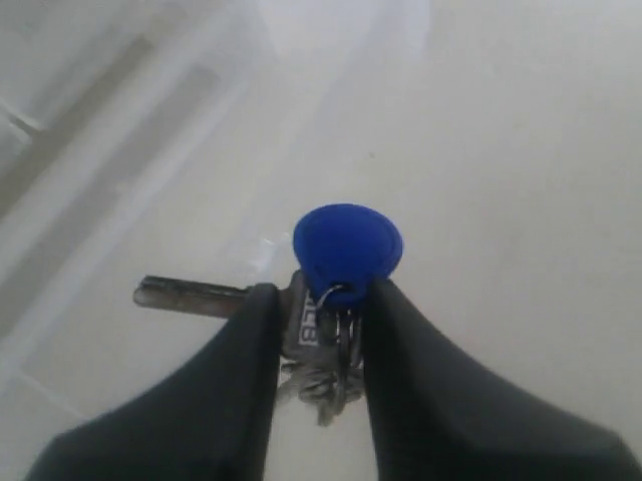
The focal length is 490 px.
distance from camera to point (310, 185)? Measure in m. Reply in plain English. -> From where the picture was taken, point (310, 185) is about 0.378 m away.
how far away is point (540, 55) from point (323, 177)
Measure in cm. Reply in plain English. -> Going straight from point (323, 177) to point (540, 55) covers 18.8 cm.
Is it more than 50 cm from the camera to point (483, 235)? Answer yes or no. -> No.
